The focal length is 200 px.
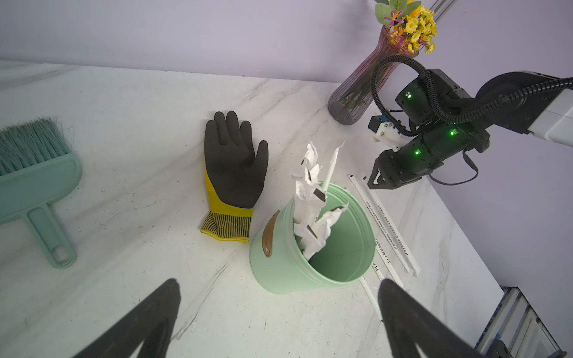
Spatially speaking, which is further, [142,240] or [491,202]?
[491,202]

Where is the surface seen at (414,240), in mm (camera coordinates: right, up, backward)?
(322, -144, -485)

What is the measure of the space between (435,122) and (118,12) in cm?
54.5

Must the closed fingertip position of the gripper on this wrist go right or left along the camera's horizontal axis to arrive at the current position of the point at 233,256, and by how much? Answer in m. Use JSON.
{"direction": "left", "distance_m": 0.074}

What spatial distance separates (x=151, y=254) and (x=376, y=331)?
376 mm

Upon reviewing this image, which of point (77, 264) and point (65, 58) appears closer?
point (77, 264)

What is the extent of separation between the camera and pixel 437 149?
32.0cm

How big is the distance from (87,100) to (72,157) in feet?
0.35

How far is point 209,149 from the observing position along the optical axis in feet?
1.16

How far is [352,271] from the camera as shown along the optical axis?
0.23 metres

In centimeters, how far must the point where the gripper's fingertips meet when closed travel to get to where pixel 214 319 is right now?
22.9

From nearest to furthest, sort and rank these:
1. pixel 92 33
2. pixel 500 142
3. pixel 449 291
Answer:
pixel 92 33
pixel 449 291
pixel 500 142

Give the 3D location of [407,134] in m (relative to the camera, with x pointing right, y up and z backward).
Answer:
(0.238, 0.074, -0.380)

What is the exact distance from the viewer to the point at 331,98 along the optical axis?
0.57m

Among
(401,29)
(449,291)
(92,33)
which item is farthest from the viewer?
(449,291)

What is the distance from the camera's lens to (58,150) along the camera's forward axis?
0.27 meters

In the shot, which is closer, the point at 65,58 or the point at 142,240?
the point at 142,240

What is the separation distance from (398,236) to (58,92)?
0.69 metres

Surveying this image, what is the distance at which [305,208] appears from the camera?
153mm

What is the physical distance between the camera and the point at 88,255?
244 millimetres

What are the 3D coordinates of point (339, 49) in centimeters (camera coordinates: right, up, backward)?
(16.9, 34.5, -58.6)

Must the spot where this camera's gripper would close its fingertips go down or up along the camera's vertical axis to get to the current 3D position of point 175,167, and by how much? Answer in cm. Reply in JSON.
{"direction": "up", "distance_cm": 6.4}

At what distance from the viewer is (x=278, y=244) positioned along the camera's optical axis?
0.22 metres

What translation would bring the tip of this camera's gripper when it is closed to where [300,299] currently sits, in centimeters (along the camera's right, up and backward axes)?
(2.9, -13.2, -22.3)

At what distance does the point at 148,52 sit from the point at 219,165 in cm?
27.0

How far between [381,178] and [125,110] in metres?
0.52

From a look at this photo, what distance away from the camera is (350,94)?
0.53m
